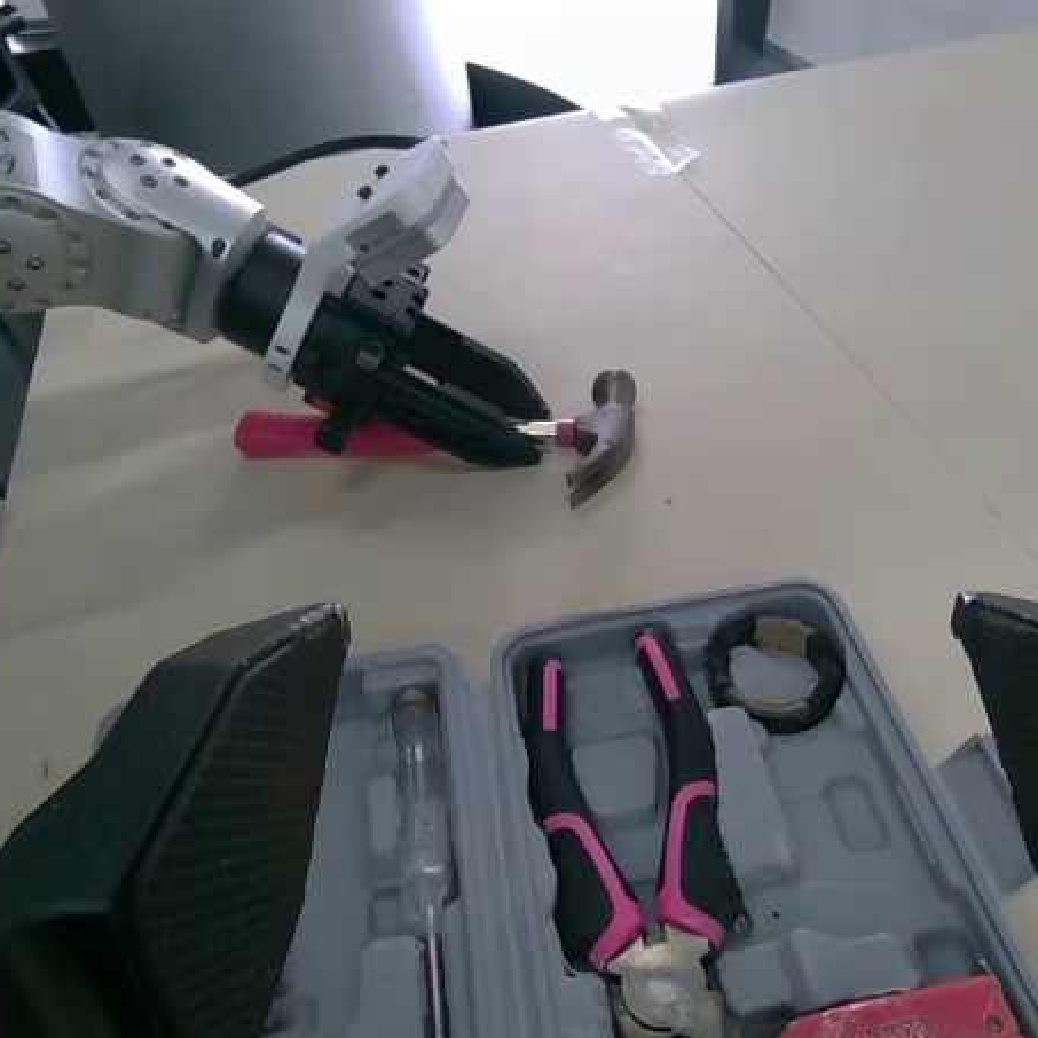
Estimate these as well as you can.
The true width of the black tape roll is 0.043 meters.
